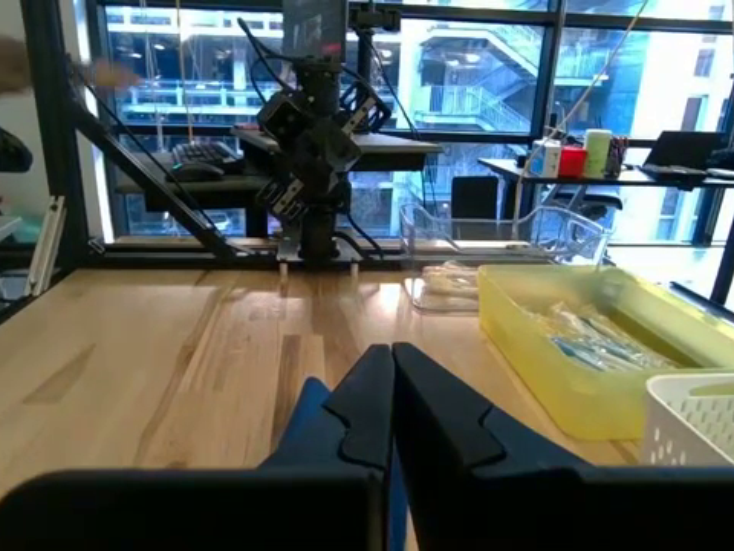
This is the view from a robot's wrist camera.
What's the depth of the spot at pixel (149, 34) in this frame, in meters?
roughly 3.30 m
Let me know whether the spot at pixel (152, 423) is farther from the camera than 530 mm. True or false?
false
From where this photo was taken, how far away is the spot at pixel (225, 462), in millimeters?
roughly 352 mm
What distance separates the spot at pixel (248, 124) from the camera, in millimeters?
roughly 1516 mm
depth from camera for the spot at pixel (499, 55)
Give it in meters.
roughly 3.76 m
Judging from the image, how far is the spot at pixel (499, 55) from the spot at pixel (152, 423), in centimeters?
roughly 398 cm
